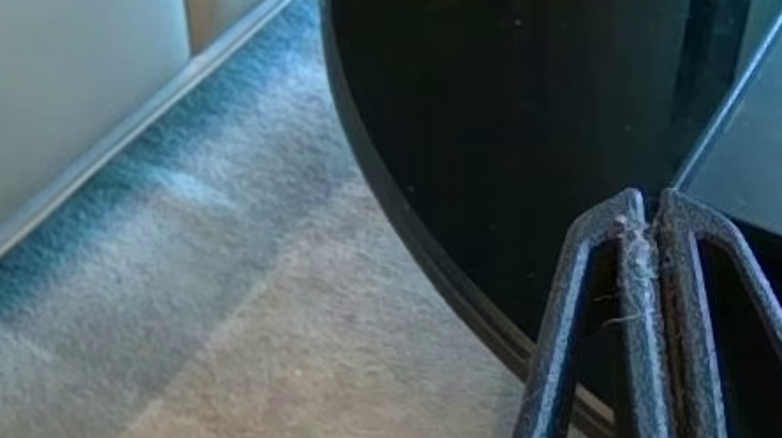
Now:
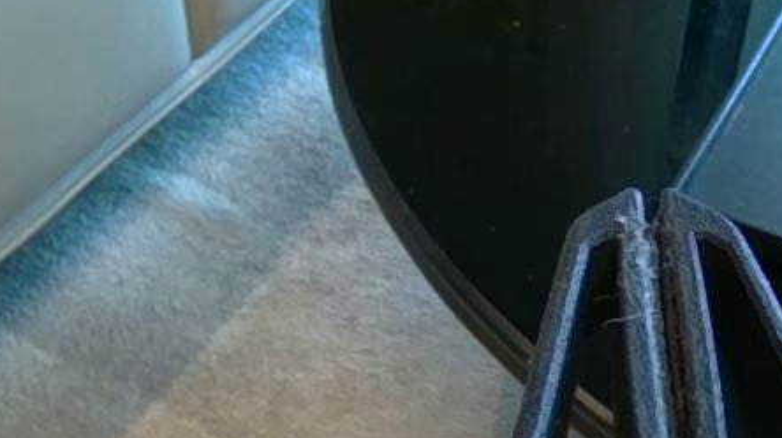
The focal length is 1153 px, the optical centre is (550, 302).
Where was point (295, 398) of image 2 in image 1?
[293, 396]
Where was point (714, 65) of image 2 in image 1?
[713, 64]
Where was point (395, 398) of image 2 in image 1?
[394, 396]
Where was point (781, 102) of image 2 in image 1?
[781, 101]
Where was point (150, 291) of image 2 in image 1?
[149, 288]
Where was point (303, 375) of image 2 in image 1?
[302, 373]
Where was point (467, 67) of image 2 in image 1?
[467, 65]
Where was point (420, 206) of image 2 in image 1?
[419, 204]
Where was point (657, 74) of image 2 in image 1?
[658, 73]
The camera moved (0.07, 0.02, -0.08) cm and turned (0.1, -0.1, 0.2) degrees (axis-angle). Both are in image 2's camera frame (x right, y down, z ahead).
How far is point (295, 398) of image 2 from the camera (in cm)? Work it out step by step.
Same point in image 1: (293, 396)
Lens distortion: small
With the camera's turn undone = (293, 396) rotated by (-0.1, 0.1, -0.2) degrees = (295, 399)
Disparity in y = 399 - 398 = 1 px, too small to triangulate
Estimated depth: about 99.4 cm
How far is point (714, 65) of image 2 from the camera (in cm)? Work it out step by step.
Same point in image 1: (713, 64)
Lens distortion: small
With the camera's turn undone = (713, 64) rotated by (-0.1, 0.1, -0.2) degrees = (714, 65)
Disparity in x = 714 - 714 = 0 px, too small to triangulate
Estimated depth: about 61.8 cm
